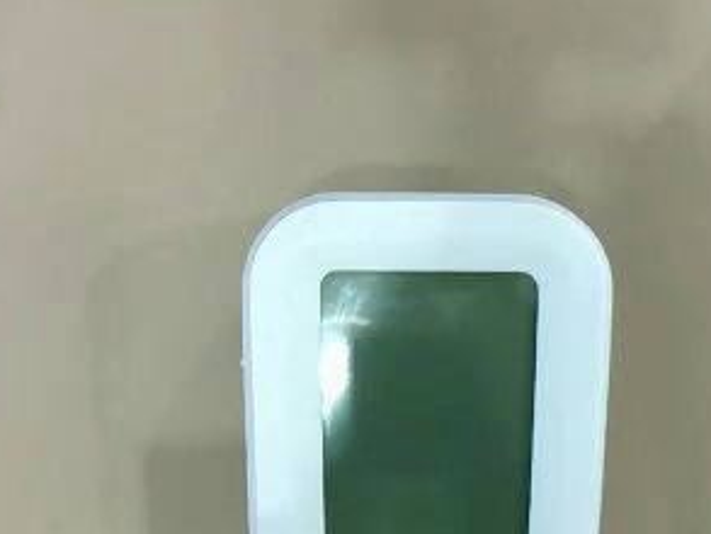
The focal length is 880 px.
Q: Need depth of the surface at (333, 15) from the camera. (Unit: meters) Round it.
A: Around 0.21 m.
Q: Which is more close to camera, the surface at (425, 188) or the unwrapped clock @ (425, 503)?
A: The unwrapped clock @ (425, 503).
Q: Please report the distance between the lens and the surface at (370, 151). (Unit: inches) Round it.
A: Around 8 in.
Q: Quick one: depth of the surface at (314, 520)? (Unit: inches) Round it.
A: Around 7 in.
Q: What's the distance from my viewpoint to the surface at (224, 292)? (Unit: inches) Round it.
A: Around 8 in.
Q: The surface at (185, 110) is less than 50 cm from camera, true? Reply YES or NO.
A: YES.
